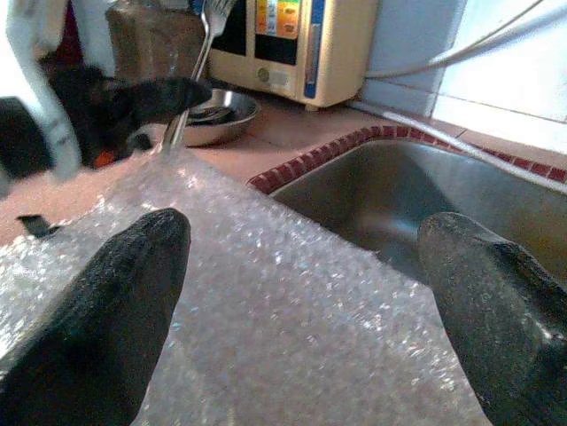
Question: Figure out the depth difference between the surface at (508, 163) and the closer surface at (415, 362)
(Unit: m) Tell me briefly.
Answer: I'd say 0.265 m.

Question: What distance separates the surface at (350, 74) from the camera, in m? Tell me briefly.
Answer: Looks like 0.487 m.

Question: Roughly how far is the surface at (415, 362) from the surface at (350, 74) in the actual scene, in m? Tell me briefly.
Answer: About 0.422 m.

Question: distance camera the surface at (212, 382)
(Unit: m) Tell me briefly.
Answer: I'd estimate 0.141 m.

